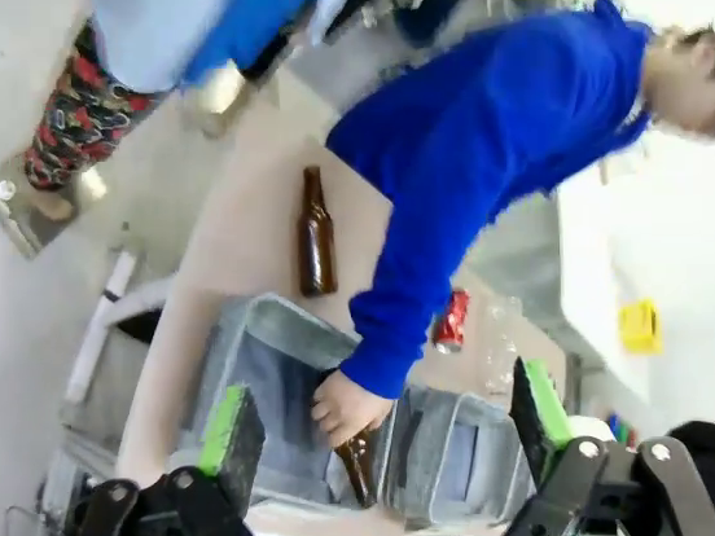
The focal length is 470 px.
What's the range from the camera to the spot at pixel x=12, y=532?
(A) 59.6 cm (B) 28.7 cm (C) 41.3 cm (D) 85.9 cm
D
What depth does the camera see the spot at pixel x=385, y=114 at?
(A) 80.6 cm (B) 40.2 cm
A
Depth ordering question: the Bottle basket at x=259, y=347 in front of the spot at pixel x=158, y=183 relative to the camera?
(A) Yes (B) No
A
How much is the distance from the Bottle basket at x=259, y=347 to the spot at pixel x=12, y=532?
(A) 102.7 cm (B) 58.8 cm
A
